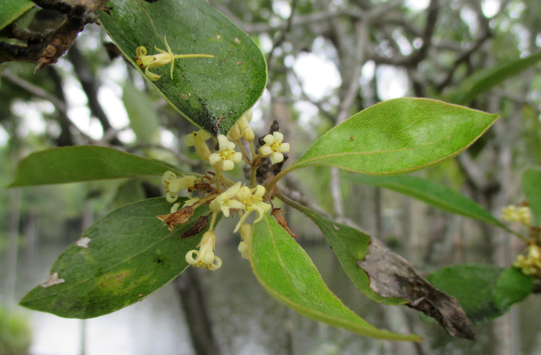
Looking at the picture, what's the actual width of the green leaf located at column 397, row 137?
20 millimetres

How much is the width of the yellow flower located at column 160, row 59?
10 millimetres

Tell me the width of the small bud cluster located at column 216, row 191 in the real world.
(a) 16 millimetres
(b) 32 millimetres
(c) 4 millimetres
(d) 8 millimetres
b

